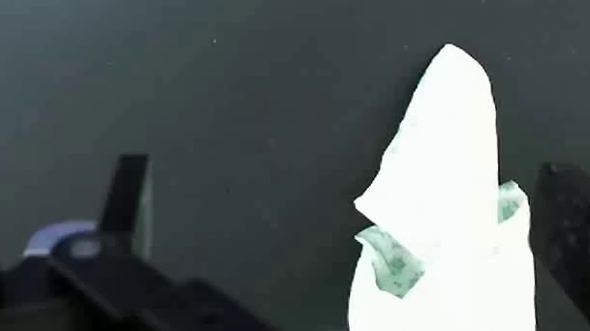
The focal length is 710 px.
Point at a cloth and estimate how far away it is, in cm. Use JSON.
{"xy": [443, 286], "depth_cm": 51.2}
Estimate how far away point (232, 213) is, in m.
0.670
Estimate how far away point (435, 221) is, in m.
0.523
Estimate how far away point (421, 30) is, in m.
0.585
